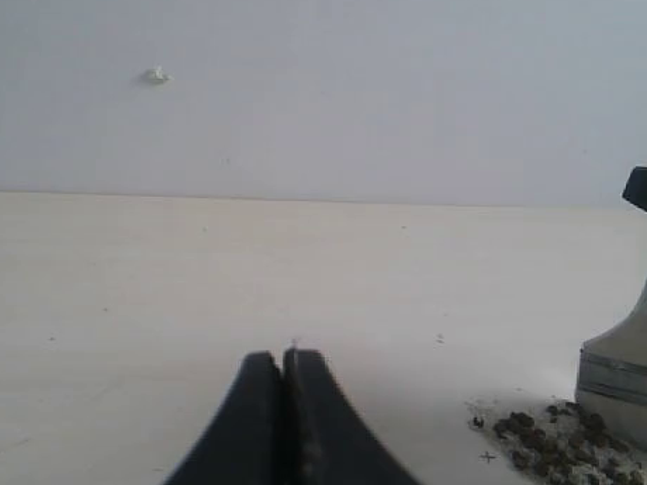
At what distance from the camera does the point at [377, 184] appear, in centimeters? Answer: 80.1 cm.
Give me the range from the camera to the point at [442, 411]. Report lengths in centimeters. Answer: 44.8 cm.
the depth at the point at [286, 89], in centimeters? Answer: 69.1 cm.
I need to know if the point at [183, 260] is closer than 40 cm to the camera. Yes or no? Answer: No.
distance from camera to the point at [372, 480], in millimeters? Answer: 78 mm.
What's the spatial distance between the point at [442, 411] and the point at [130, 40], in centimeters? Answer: 41.3 cm.
